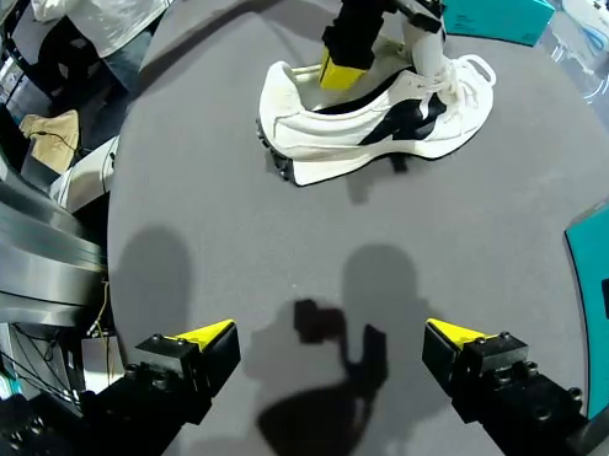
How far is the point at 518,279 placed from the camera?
21.4 centimetres

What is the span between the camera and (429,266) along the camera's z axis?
236 millimetres

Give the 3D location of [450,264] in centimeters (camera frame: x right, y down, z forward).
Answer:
(14.8, 3.8, 23.3)

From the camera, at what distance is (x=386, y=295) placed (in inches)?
9.23

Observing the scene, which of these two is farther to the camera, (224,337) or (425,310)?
(425,310)

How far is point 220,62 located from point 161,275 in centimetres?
35.3

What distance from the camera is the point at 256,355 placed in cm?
23.3

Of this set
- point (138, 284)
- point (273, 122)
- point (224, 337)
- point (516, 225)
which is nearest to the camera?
point (224, 337)

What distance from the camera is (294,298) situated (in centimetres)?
24.6

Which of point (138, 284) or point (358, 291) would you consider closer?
point (358, 291)

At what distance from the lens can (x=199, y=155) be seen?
0.310 meters

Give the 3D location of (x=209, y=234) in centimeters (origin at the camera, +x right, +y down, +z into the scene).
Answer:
(-10.5, 0.6, 27.7)

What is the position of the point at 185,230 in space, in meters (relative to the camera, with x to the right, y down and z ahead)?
(-0.140, 0.002, 0.282)

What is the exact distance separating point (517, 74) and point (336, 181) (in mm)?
427

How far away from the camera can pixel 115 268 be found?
0.927 ft

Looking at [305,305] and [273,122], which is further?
[305,305]

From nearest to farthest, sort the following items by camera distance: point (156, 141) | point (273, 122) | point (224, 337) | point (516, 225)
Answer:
1. point (224, 337)
2. point (273, 122)
3. point (516, 225)
4. point (156, 141)

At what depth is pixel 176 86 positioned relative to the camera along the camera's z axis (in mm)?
365

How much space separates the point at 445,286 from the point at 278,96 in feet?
0.777

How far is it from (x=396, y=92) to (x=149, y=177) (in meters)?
0.321

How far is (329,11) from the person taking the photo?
0.387 m

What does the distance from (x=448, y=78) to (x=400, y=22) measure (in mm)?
295

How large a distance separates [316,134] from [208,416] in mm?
309
